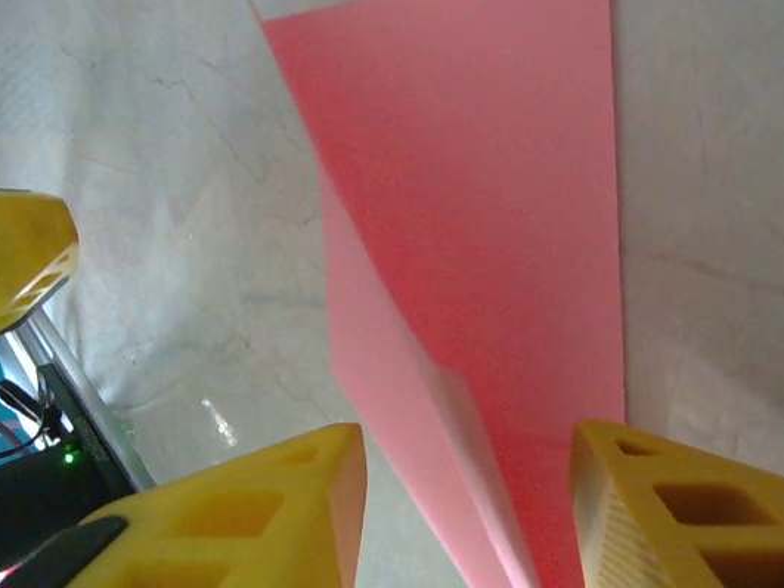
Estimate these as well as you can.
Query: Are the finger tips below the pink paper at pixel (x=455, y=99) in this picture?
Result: yes
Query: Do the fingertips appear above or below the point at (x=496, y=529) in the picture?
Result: above
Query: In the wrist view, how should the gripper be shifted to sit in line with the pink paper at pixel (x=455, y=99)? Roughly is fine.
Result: 2mm to the left; 41mm up
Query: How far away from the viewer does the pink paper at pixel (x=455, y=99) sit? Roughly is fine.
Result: 134mm
